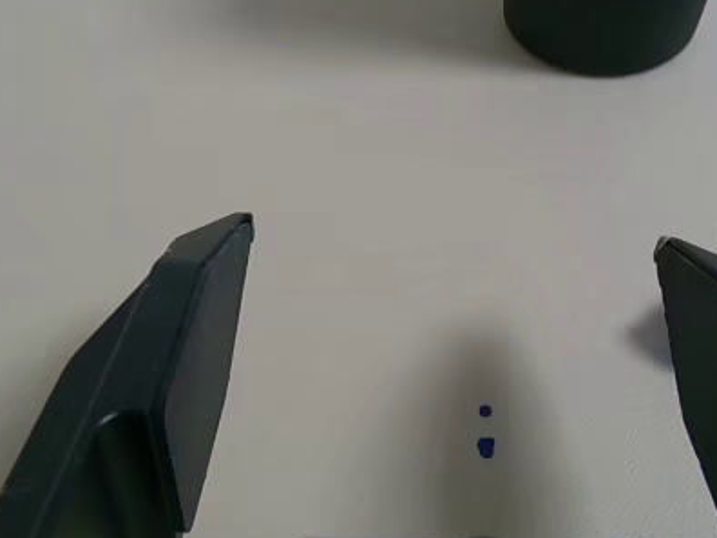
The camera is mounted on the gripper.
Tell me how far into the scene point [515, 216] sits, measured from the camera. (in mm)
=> 178 mm
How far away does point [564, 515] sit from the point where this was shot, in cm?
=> 13.6 cm
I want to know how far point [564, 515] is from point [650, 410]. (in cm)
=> 2.9 cm
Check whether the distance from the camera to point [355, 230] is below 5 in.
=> nope
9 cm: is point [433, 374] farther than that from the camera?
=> yep
